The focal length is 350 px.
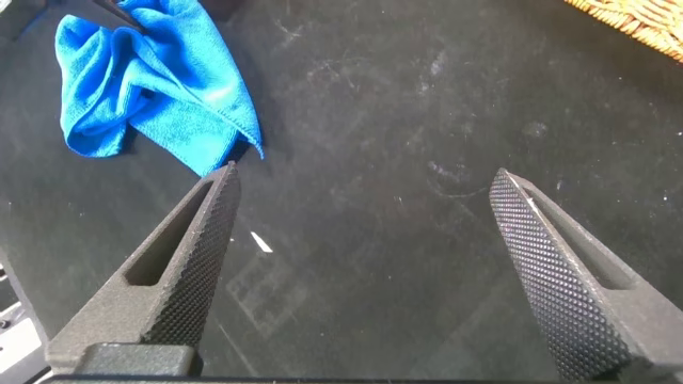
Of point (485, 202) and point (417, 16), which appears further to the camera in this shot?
point (417, 16)

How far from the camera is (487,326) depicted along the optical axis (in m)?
0.210

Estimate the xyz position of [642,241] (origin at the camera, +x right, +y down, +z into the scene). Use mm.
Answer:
(176, 27, 199)

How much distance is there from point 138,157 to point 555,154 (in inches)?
12.65

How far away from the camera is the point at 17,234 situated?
318mm

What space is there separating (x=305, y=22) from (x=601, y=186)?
0.791 ft

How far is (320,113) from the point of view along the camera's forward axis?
0.263 metres

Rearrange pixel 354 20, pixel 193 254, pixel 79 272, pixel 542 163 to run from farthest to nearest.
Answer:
pixel 79 272 → pixel 354 20 → pixel 542 163 → pixel 193 254

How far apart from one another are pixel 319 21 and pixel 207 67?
0.314ft

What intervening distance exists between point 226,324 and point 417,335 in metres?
0.136

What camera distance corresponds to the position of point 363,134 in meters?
0.251

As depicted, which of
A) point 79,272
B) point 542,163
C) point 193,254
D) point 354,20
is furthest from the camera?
point 79,272

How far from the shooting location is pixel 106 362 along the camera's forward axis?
6.3 centimetres

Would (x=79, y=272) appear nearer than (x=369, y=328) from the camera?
No

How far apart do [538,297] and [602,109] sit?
189 mm

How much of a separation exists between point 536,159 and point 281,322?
202 mm

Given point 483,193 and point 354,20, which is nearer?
point 483,193

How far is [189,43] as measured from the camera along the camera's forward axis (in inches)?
10.81

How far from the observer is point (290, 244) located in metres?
0.250

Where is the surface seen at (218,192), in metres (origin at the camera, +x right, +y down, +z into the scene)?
(-0.039, -0.001, 0.112)

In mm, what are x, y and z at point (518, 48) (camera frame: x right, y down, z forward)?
(123, -101, 236)

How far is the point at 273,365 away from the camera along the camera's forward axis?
0.238 metres

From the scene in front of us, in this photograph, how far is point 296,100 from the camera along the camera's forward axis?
27.0 cm
